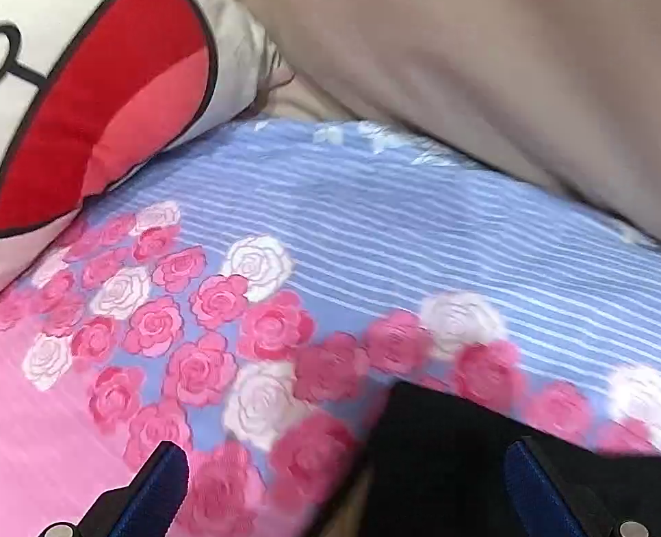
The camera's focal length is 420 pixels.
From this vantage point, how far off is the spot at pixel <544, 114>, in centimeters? Around 17.9cm.
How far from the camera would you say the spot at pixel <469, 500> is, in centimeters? Around 12.5cm.
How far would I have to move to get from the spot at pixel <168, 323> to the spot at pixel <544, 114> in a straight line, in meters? Around 0.209m.
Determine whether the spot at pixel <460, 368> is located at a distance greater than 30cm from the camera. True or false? False.
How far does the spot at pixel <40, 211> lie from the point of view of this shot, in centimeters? Around 21.9cm.
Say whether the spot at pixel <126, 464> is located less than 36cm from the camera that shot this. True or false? True.
